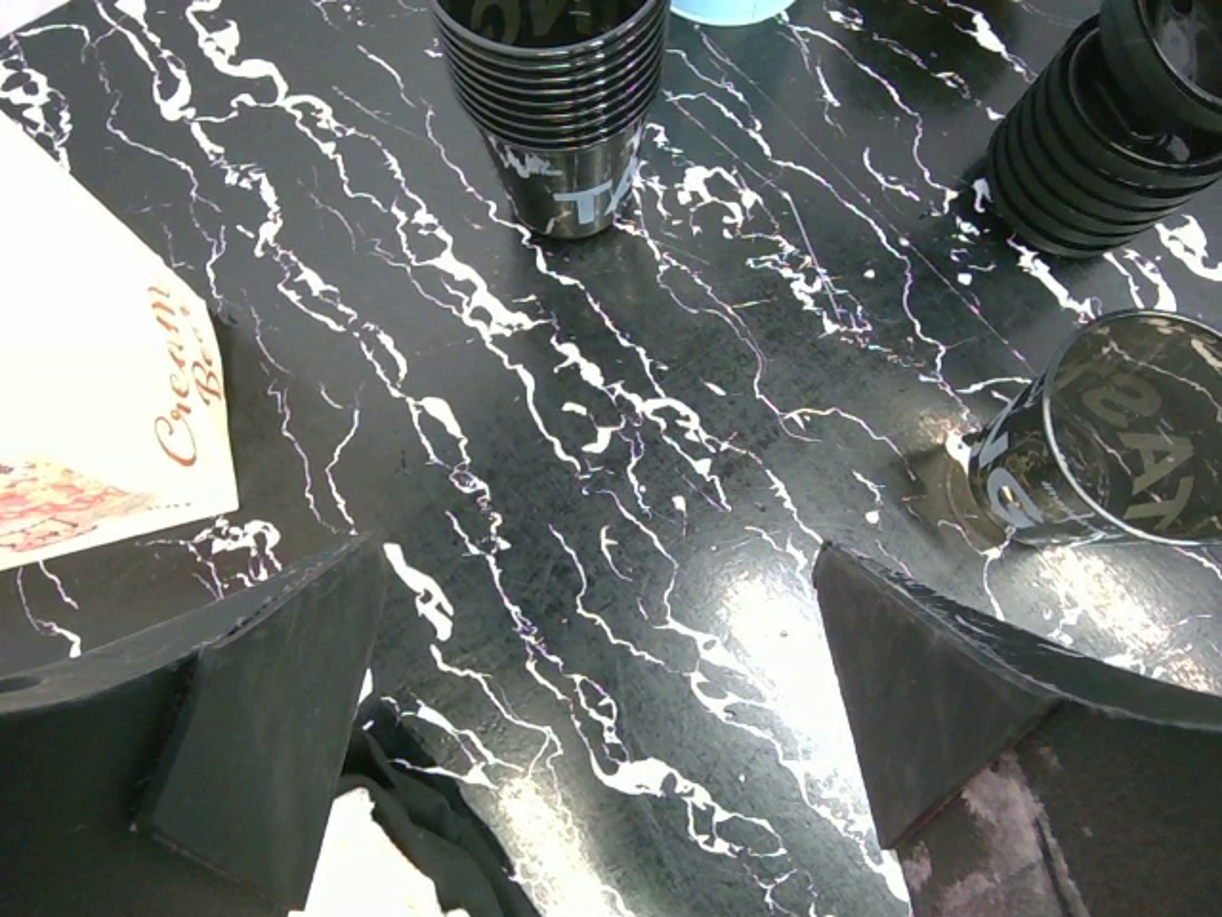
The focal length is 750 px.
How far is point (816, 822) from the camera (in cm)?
31.6
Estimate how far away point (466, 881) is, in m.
0.280
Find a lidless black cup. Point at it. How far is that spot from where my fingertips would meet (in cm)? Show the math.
Where the fingertips would meet: pixel (604, 562), depth ≈ 14.9 cm
Lidless black cup: pixel (1104, 453), depth ≈ 33.3 cm
Forward = object depth − fingertip depth = 33.3 − 14.9 = 18.4 cm
Right of the fingertips ≈ 22.4 cm
Down from the fingertips ≈ -2.5 cm
Straight-line distance = √(forward² + right² + down²) = √(18.4² + 22.4² + (-2.5)²) = 29.1 cm
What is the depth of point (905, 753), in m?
0.108
